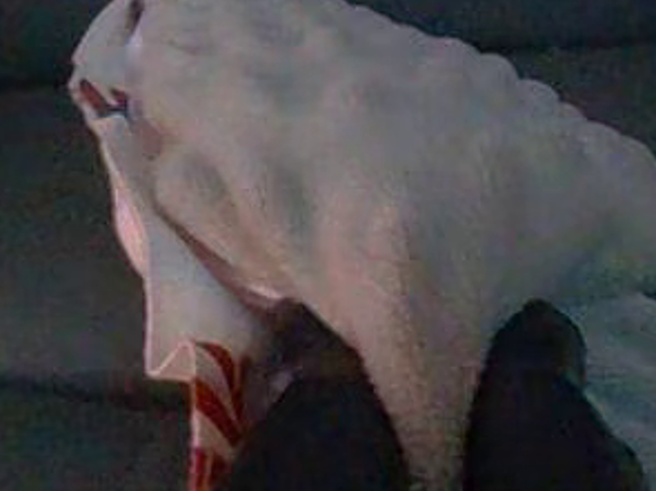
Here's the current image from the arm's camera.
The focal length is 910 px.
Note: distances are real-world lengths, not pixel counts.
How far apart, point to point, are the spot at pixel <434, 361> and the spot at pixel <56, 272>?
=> about 420 mm
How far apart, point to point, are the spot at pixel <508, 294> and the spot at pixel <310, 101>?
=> about 43 mm
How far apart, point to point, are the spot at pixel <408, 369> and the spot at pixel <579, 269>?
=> about 38 mm
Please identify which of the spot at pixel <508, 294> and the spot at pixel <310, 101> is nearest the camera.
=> the spot at pixel <508, 294>
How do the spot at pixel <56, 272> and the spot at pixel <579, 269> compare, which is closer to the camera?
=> the spot at pixel <579, 269>
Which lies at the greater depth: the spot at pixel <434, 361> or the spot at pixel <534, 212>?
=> the spot at pixel <534, 212>
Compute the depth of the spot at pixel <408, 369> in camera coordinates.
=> about 75 mm
